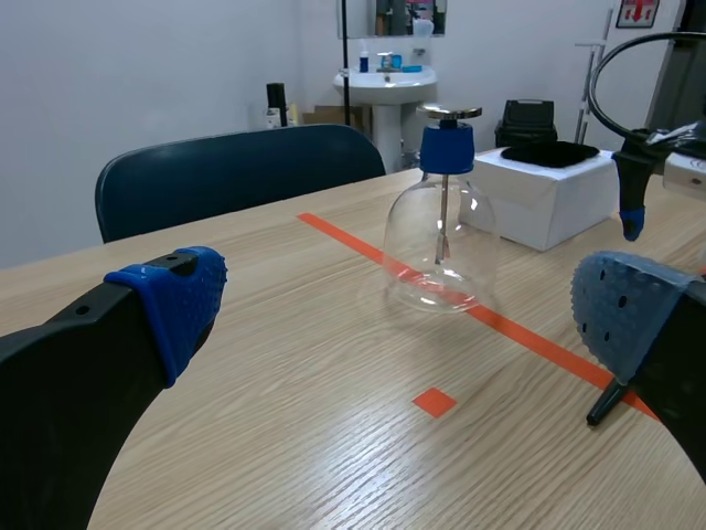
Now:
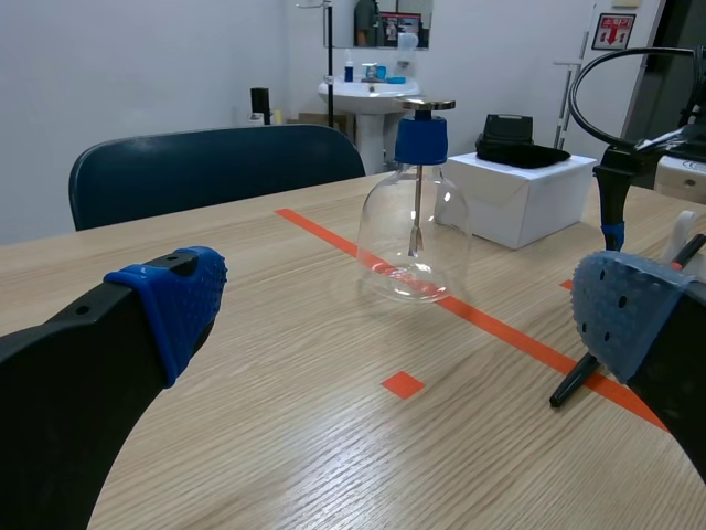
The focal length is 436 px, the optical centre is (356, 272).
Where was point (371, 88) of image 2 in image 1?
[386, 78]
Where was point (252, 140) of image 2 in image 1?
[271, 143]
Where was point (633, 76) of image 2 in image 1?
[660, 55]
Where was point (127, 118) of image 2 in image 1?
[146, 120]
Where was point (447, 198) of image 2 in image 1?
[474, 206]
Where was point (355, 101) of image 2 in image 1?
[371, 92]
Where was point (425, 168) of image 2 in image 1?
[451, 177]
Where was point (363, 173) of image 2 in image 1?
[383, 172]
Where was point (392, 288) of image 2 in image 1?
[419, 298]
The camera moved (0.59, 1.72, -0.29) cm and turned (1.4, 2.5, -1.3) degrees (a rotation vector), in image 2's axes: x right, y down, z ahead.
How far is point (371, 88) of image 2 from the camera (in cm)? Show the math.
Same point in image 1: (386, 78)
Lens distortion: small
With the camera's turn undone = (386, 78) rotated by (-1.4, -2.5, 1.3) degrees = (371, 92)
Disparity in y = 92 − 88 = 4 px, too small to triangulate
Depth ≈ 243.4 cm
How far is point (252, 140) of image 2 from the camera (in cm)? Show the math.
Same point in image 1: (271, 143)
Lens distortion: small
With the camera's turn undone = (271, 143) rotated by (-1.4, -2.5, 1.3) degrees = (255, 151)
Disparity in y = 151 − 140 = 11 px
Pixels from centre = 151 − 272 = -121 px
Depth = (focal length × move down − pixels from centre × move ahead) ÷ disparity = (436 × 1.72 − (-121) × (-0.29)) ÷ 11 = (749.92 − 35.09) ÷ 11 = 714.83 ÷ 11 = 65.0 cm
